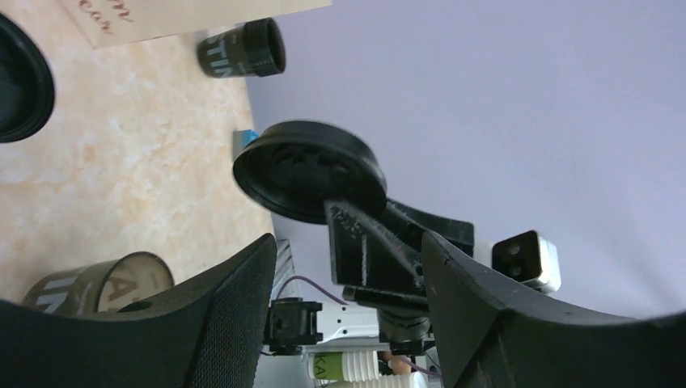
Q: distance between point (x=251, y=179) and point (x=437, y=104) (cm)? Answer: 63.3 cm.
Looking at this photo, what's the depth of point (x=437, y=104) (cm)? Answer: 76.1 cm.
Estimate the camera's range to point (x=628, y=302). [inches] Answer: 31.5 in.
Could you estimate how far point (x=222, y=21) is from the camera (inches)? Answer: 14.0 in.
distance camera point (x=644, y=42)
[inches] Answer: 26.3 in.
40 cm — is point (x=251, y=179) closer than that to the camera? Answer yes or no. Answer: Yes.
